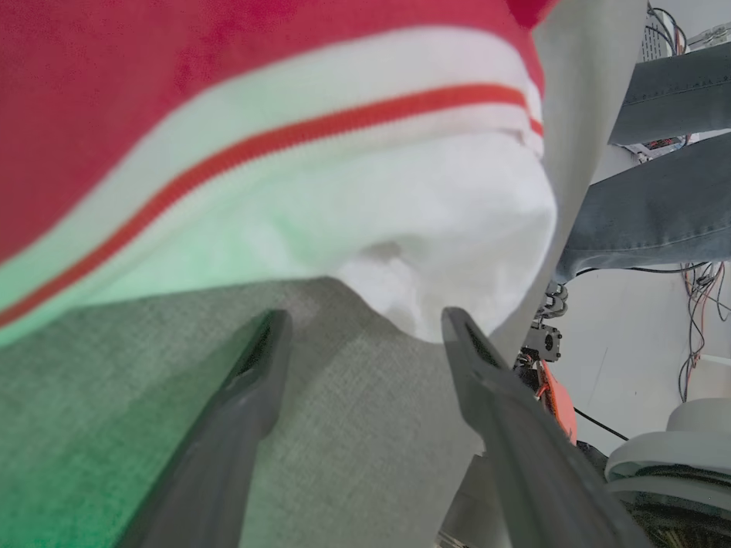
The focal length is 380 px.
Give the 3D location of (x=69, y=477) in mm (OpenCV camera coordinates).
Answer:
(-59, 41, 75)

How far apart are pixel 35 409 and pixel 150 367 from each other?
0.068 ft

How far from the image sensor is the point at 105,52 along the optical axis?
65mm

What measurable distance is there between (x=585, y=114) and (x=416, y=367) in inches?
6.45

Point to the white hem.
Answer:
[433,235]

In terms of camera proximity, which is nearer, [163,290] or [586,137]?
[163,290]

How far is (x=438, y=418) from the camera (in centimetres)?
14.2

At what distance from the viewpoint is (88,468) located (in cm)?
7.7

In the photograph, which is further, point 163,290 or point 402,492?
point 402,492

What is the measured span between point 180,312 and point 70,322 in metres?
0.020

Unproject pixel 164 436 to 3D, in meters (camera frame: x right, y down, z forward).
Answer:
(-0.045, 0.036, 0.085)

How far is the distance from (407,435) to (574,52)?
7.56 inches

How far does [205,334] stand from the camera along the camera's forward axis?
8.7 centimetres

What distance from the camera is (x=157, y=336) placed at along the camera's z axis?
3.25 inches

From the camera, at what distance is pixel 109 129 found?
0.220 feet

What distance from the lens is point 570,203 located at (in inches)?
7.52

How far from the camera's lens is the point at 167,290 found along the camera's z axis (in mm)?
81

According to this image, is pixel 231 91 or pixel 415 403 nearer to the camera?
pixel 231 91
